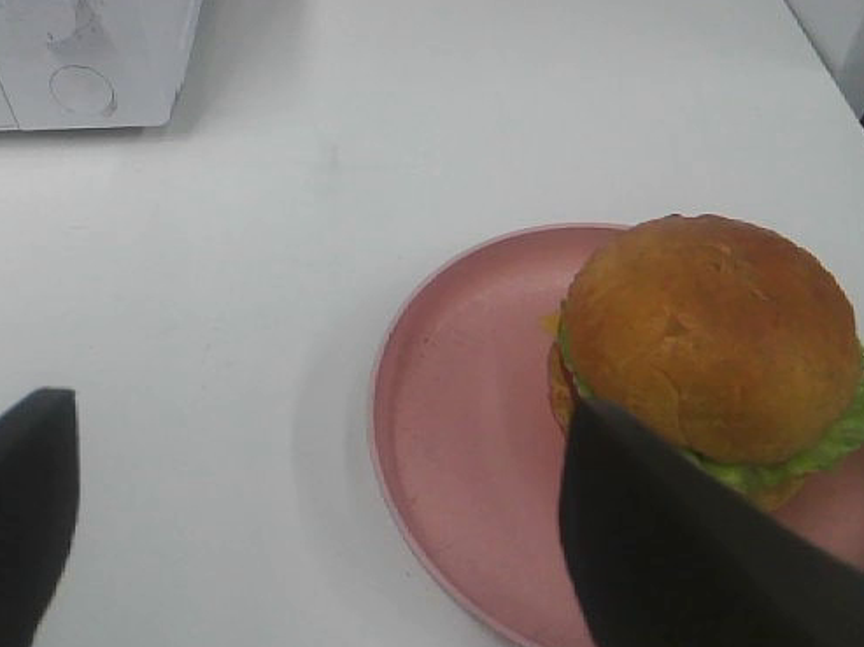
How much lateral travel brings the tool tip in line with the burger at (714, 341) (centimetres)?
Right 13.2 centimeters

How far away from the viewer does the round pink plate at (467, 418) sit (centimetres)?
38.1 centimeters

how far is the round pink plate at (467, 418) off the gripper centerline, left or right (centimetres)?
Right 6.5 centimeters

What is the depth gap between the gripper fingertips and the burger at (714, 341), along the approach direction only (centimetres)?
15.9 centimeters

